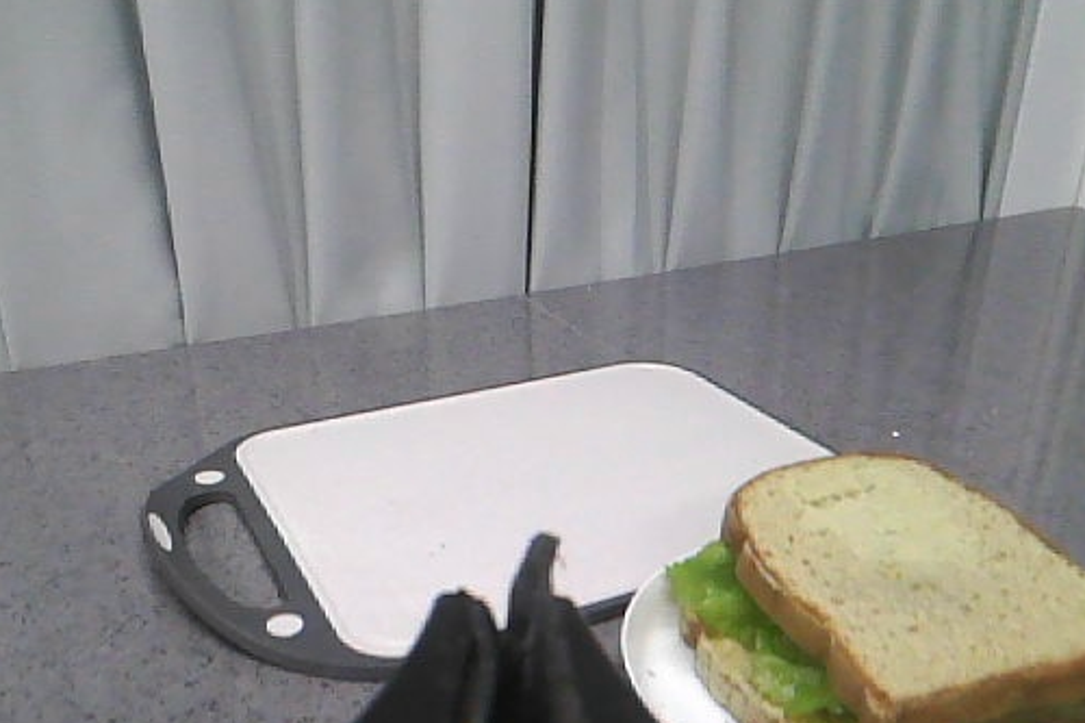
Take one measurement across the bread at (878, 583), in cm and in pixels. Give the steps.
Real size ≈ 13.4 cm
Endpoints: (743, 486), (1048, 705)
Size in the image = √((1048 − 743)² + (705 − 486)²) = 375 px
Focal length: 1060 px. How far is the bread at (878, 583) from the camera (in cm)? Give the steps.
Distance = focal length × real size ÷ size in the image = 1060 × 13.4 ÷ 375 = 37.9 cm
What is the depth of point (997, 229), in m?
1.07
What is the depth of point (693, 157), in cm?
90.5
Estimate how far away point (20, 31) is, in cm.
64.0
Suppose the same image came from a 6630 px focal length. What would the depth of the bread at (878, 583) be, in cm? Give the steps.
Distance = focal length × real size ÷ size in the image = 6630 × 13.4 ÷ 375 = 236.9 cm
